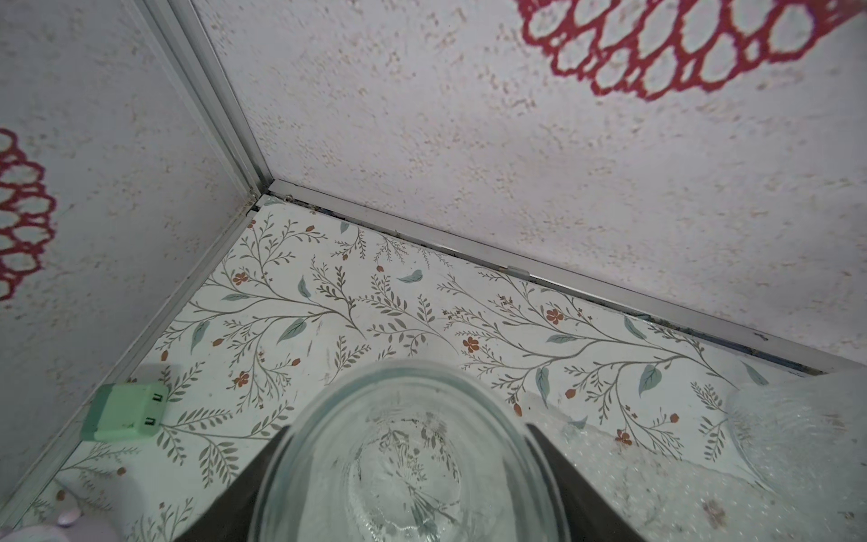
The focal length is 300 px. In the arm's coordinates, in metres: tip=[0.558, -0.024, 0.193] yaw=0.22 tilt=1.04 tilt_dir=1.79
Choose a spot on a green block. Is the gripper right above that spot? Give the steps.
Green block: pixel (128, 407)
Going straight down, the gripper lands at: (414, 462)
Offset right in the image ≈ -0.235 m
Offset up in the image ≈ 0.036 m
Image right, in the arm's axes = (cos(yaw), sin(yaw)) = (cos(0.22), sin(0.22)) = (0.976, 0.218)
Image up, in the arm's axes = (-sin(yaw), cos(yaw)) = (-0.218, 0.976)
Move = offset right · image right + offset up · image up = -0.235 · (0.976, 0.218) + 0.036 · (-0.218, 0.976) = (-0.237, -0.016) m
New position = tip + move = (0.558, -0.024) + (-0.237, -0.016) = (0.321, -0.040) m
Distance to move = √((-0.237)² + (-0.016)²) = 0.238 m
Lined up (within 0.02 m)? 0.238 ≥ 0.02, so no
